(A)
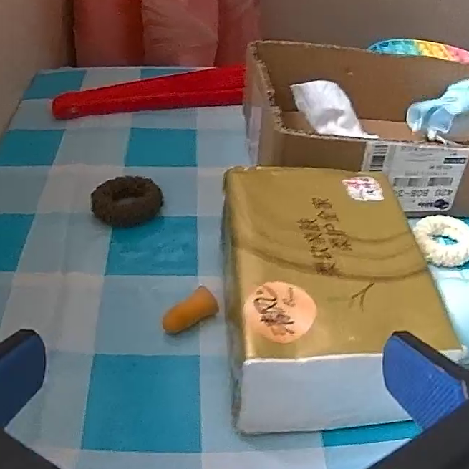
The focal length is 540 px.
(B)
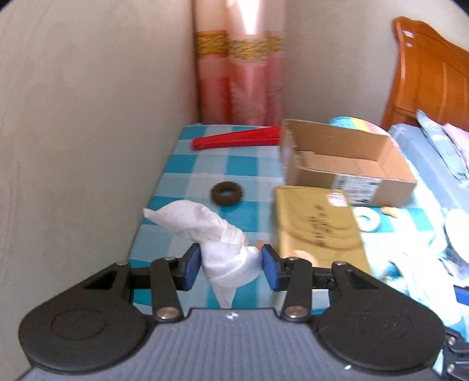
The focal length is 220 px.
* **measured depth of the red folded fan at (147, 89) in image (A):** 46.8cm
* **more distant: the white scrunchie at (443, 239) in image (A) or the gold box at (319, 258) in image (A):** The white scrunchie
